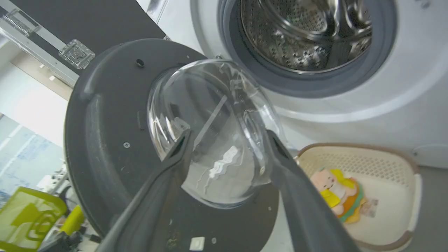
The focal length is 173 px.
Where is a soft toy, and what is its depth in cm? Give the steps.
Pixel: (332, 196)
Edges: (323, 168), (358, 214)
Size in pixels = √((358 - 323)² + (214 - 168)²) = 58 px
Physical size ≈ 16.2 cm
Depth = focal length × physical size / size in pixels = 173 × 16.2 / 58 = 48.3 cm
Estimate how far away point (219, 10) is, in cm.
37.0
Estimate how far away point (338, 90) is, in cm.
38.9
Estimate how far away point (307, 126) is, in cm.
54.4
